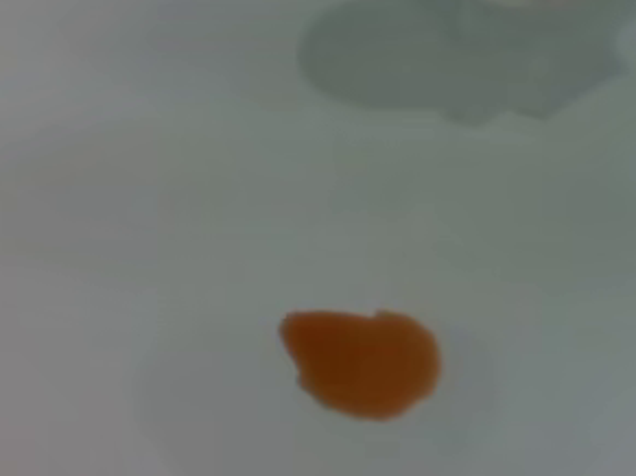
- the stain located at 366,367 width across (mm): 44
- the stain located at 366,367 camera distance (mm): 409
